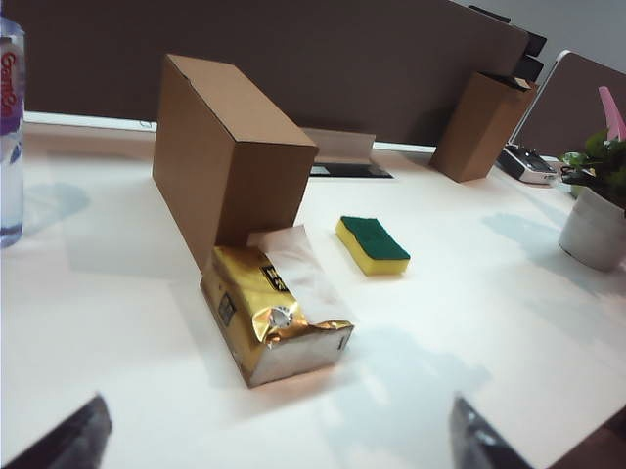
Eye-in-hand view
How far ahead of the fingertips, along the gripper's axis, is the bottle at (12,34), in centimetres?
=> 30.6 centimetres from the fingertips.
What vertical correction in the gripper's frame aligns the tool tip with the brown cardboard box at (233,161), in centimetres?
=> Move the gripper 6.0 centimetres down.
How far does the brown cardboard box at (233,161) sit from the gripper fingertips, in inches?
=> About 13.4 inches straight-line.
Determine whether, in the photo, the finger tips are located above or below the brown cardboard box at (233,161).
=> The finger tips appear below the brown cardboard box at (233,161) in the photo.
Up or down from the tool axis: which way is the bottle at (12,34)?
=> Shift up.
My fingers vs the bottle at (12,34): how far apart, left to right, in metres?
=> 0.232 metres to the left, approximately.
